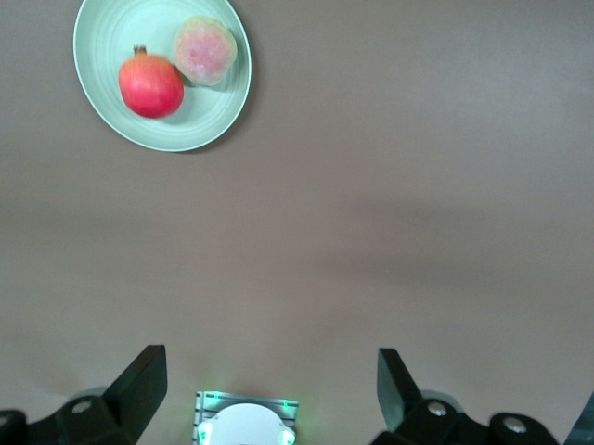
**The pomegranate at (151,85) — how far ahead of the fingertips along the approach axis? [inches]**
9.6 inches.

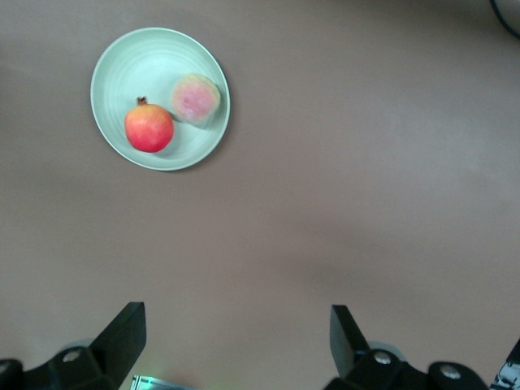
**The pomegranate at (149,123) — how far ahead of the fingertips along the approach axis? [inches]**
11.2 inches.

